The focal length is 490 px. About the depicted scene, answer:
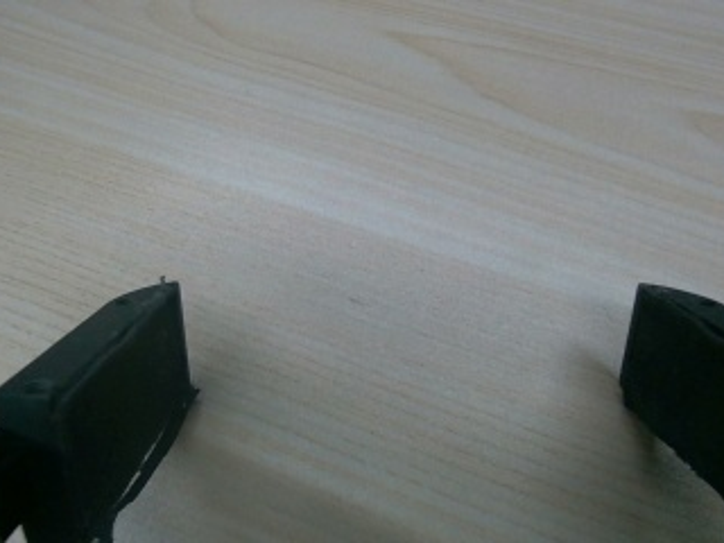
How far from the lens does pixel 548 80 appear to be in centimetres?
14.2

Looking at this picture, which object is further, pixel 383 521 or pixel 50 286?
pixel 50 286

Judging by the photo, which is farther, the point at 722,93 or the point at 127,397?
the point at 722,93

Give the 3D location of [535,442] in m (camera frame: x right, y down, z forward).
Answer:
(0.034, 0.033, 0.095)

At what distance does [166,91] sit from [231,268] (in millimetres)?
63

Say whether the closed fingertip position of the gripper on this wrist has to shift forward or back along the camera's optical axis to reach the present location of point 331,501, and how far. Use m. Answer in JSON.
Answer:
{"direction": "back", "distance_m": 0.022}

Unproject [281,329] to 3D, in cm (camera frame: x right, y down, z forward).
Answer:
(-1.7, 1.2, 10.7)

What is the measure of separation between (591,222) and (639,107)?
44 millimetres

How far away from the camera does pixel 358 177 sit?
0.13 metres

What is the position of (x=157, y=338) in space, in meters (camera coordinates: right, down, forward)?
(-0.031, 0.010, 0.075)

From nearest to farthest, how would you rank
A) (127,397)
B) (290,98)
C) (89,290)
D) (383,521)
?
(127,397) → (383,521) → (89,290) → (290,98)

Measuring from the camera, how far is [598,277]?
0.11 metres

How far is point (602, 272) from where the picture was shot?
0.370ft

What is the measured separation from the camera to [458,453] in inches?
3.72

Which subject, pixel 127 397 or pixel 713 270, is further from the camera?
pixel 713 270

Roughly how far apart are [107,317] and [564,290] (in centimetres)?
9.1

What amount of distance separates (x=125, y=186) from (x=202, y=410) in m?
0.06

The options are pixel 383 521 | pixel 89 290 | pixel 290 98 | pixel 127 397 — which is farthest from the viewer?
pixel 290 98

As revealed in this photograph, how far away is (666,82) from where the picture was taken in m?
0.14

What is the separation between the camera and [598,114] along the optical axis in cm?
13.6

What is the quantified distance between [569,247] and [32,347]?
0.12 m

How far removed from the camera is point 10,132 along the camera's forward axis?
0.13 meters

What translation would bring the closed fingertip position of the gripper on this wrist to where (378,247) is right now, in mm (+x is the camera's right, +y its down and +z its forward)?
(-4, -12, 3)

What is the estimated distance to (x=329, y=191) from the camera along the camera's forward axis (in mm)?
124

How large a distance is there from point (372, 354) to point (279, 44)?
10.2 cm

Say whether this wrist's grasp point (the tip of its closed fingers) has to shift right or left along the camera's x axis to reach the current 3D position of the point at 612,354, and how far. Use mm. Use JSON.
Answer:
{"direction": "right", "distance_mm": 45}

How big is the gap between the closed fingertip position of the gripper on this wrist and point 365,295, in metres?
0.008
